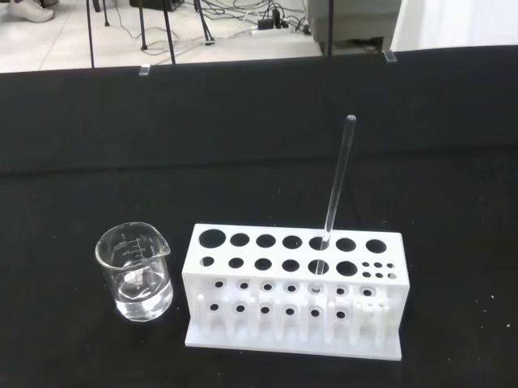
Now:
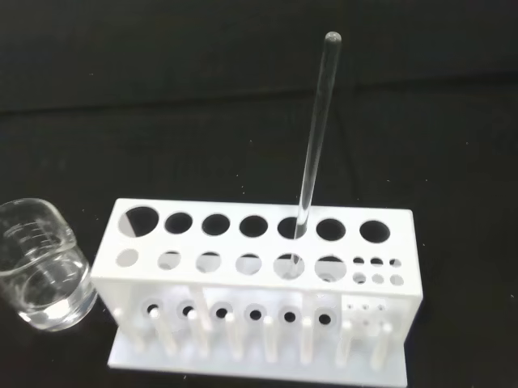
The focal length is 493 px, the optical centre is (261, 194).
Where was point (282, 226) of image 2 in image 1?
[312, 242]
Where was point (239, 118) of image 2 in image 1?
[269, 174]
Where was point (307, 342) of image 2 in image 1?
[330, 322]
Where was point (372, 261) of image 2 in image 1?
[375, 264]
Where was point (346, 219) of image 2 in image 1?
[356, 238]
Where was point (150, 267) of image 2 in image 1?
[224, 266]
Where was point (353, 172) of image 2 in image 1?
[357, 213]
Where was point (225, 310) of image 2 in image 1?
[267, 308]
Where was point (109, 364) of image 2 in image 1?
[185, 343]
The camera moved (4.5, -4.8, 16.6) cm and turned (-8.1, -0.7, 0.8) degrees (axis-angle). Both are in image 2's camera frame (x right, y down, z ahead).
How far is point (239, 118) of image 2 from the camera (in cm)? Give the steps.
Match in image 1: (269, 174)
Lens distortion: small
Without the rotation = (269, 174) rotated by (8.1, 0.7, -0.8) degrees = (274, 103)
Parallax in x = 274 − 239 = 35 px
Pixels from centre = 274 − 261 = 13 px
Depth = (focal length × move right − pixels from centre × move ahead) / parallax = (493 × 4.5 − 13 × 16.6) / 35 = (2218.5 − 215.8) / 35 = 2002.7 / 35 = 57.2 cm
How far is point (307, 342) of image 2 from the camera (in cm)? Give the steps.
Match in image 1: (330, 322)
Lens distortion: small
Without the rotation = (330, 322) rotated by (8.1, 0.7, -0.8) degrees = (336, 249)
Parallax in y = 249 − 342 = -93 px
Pixels from centre = 249 − 194 = 55 px
Depth = (focal length × move down − pixels from centre × move ahead) / parallax = (493 × (-4.8) − 55 × 16.6) / (-93) = (-2366.4 − 913) / (-93) = -3279.4 / (-93) = 35.3 cm
